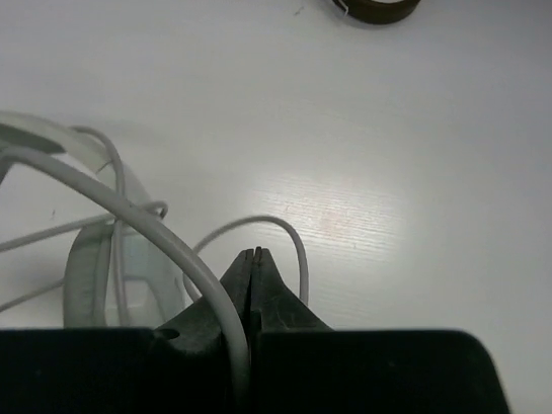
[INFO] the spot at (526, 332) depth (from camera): 41.8 centimeters.
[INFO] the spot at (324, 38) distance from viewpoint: 50.5 centimeters.
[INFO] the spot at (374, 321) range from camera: 41.0 centimeters.
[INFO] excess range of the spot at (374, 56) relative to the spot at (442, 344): 47.0 centimeters.
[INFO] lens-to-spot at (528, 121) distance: 49.1 centimeters.
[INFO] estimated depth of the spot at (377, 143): 46.9 centimeters.
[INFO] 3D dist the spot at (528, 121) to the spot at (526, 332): 25.1 centimeters.
